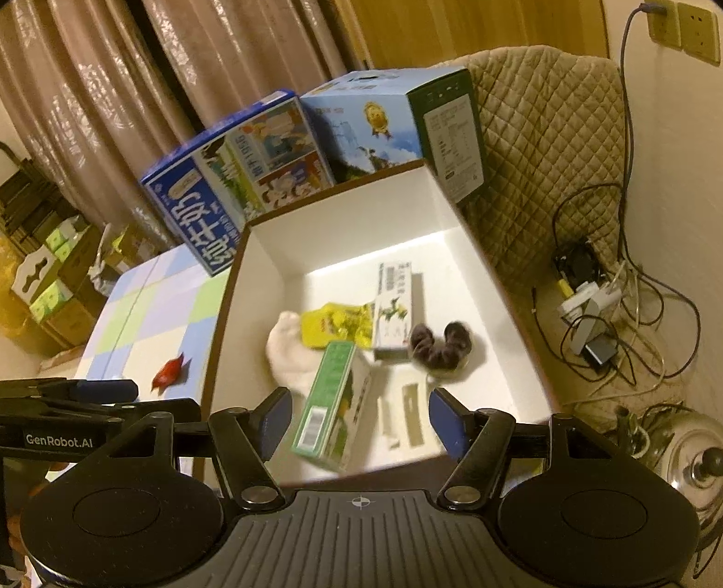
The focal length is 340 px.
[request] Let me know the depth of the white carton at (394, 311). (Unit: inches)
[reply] About 14.4 inches
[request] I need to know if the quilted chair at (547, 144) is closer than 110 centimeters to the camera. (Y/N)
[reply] Y
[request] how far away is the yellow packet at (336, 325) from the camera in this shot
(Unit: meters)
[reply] About 0.385 meters
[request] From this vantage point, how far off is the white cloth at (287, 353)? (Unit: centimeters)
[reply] About 35.6 centimeters
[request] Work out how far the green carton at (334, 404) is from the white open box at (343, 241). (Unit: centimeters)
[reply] About 24.6 centimeters
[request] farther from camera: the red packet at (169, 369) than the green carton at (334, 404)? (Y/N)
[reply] Y
